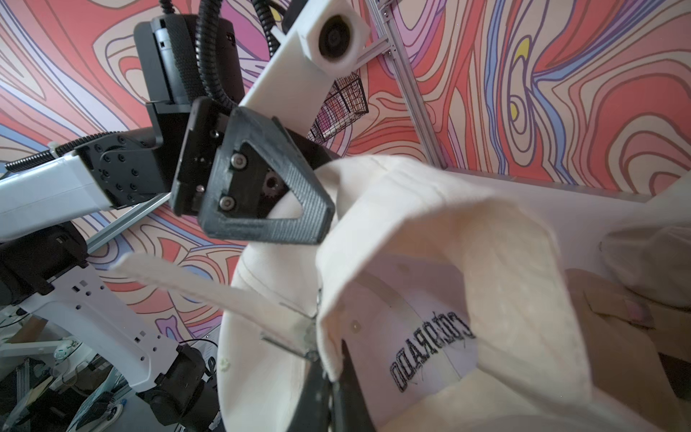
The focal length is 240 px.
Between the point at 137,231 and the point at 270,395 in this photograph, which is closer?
the point at 270,395

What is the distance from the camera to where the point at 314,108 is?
16.5cm

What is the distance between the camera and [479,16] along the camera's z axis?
45.2cm

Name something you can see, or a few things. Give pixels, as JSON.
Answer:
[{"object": "metal strap buckle", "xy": [293, 335]}]

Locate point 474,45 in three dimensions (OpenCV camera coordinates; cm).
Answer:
(28.5, -32.1, 48.8)

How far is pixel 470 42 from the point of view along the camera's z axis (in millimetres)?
494

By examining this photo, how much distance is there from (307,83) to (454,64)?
55.4 cm

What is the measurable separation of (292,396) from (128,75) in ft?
2.34

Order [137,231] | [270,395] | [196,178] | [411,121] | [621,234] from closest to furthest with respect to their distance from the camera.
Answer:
[270,395] → [196,178] → [621,234] → [137,231] → [411,121]

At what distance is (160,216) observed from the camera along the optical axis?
24.73 inches

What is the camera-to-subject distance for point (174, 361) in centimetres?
40.5

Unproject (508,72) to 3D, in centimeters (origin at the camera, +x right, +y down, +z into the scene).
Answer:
(33.2, -25.2, 45.8)

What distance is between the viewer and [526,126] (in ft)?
1.57

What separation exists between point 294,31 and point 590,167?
54.2cm

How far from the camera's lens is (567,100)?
0.40 metres

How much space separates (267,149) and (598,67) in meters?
0.50

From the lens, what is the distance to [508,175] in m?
0.57

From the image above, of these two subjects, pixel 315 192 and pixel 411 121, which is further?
pixel 411 121
